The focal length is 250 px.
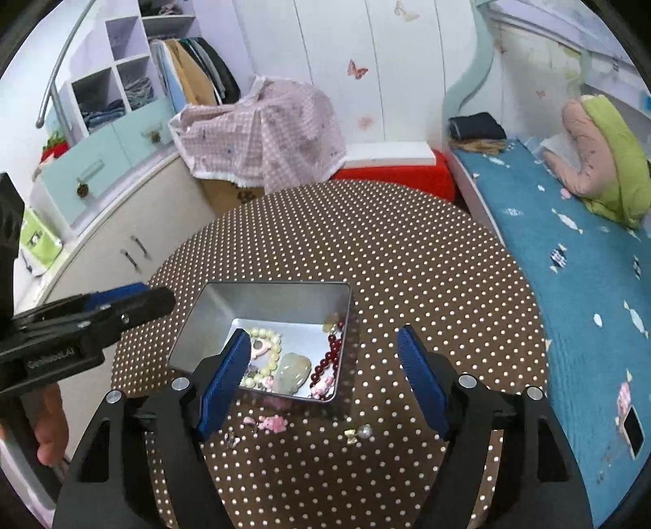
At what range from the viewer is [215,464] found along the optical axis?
16.4 cm

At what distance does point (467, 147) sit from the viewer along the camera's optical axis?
1073 millimetres

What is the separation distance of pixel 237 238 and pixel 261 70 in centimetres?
145.6

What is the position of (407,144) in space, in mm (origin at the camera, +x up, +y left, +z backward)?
(787, -545, -1364)

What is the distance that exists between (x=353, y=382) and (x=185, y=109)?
3.941ft

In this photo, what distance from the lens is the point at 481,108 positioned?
1.076 m

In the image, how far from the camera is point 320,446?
0.555 ft

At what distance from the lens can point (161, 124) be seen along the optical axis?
871 mm

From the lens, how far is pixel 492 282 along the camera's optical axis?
236 millimetres

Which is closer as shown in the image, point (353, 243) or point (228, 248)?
point (353, 243)

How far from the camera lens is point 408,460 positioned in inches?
5.71

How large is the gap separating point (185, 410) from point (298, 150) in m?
1.107

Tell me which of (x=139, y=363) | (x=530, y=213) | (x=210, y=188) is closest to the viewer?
(x=139, y=363)

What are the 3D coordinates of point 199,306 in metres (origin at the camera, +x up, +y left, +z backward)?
(-0.034, 0.115, -0.218)

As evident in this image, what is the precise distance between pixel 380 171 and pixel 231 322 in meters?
1.226

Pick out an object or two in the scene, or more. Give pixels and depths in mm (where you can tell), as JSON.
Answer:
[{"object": "pink charm", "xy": [324, 385], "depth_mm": 199}, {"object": "silver metal tin", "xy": [212, 322], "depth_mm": 237}, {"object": "pearl earring", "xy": [360, 431], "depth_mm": 166}, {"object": "blue bed", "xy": [570, 261]}, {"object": "jade pendant", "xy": [291, 372], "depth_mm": 213}]

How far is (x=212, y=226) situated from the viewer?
1.483 ft

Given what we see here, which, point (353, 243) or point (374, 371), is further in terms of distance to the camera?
point (353, 243)
